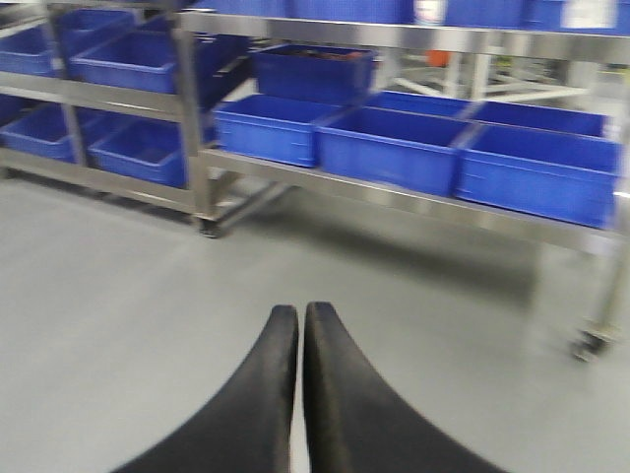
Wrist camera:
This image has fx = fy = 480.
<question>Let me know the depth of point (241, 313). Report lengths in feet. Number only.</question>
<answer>5.3</answer>
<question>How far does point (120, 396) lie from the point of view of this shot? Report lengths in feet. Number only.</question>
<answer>4.3</answer>
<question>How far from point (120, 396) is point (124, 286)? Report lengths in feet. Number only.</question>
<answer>1.8</answer>
